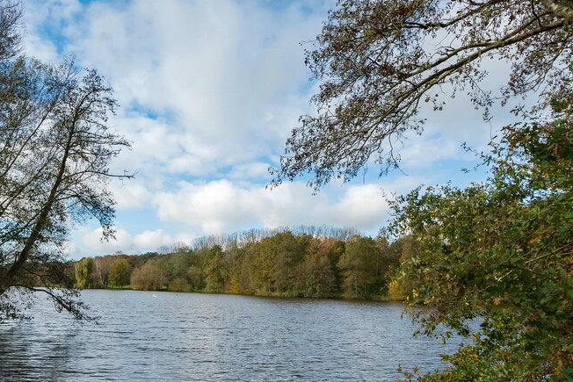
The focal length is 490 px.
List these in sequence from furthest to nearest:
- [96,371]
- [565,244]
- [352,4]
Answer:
[96,371] > [352,4] > [565,244]

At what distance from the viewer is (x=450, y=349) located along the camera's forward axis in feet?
86.6

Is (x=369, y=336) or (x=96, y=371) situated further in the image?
(x=369, y=336)

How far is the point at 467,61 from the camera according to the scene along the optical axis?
24.4 ft

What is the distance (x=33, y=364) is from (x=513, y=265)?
1698cm

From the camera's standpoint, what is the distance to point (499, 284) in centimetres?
558

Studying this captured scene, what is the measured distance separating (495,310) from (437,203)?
7.43ft

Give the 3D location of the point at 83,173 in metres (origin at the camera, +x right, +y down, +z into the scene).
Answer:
(-8.58, -0.73, 19.62)

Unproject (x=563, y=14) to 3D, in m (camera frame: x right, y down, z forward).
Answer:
(3.14, -2.04, 6.38)

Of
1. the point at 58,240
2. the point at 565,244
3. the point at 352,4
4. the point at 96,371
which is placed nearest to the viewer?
the point at 565,244

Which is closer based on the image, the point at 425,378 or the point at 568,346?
the point at 568,346

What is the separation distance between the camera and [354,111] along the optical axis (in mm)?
7724

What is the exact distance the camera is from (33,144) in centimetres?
1934

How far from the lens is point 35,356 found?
61.3 feet

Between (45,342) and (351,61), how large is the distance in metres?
22.6

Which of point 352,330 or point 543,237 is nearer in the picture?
point 543,237

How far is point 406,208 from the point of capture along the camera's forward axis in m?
8.97

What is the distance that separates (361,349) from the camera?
86.7ft

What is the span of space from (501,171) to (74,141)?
663 inches

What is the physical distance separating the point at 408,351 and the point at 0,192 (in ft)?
67.4

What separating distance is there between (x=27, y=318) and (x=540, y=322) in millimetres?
19070

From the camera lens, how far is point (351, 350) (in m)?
25.6

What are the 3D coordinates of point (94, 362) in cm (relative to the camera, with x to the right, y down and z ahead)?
(-749, 668, 1807)
